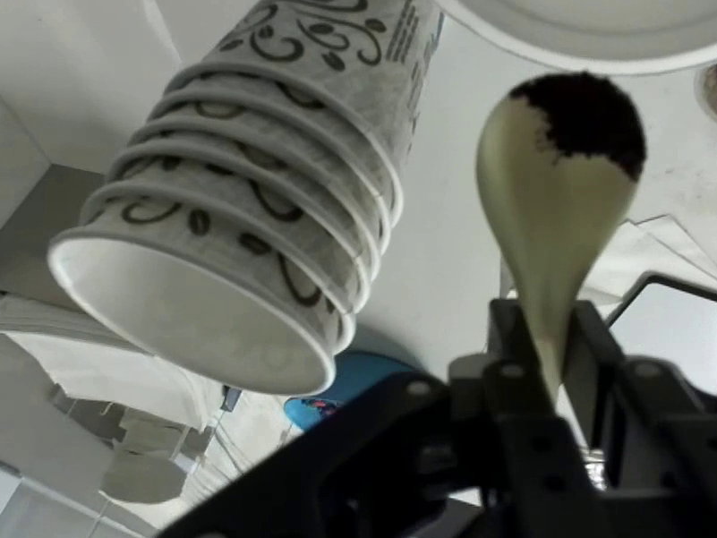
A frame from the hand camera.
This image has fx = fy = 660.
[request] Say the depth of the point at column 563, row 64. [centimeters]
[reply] 22.5 cm
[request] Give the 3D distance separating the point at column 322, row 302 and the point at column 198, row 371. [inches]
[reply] 3.0 in
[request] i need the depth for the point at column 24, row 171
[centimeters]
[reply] 50.8 cm
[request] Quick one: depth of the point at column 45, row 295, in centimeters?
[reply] 46.6 cm
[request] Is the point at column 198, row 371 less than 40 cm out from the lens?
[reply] yes
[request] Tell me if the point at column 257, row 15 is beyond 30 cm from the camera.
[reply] no
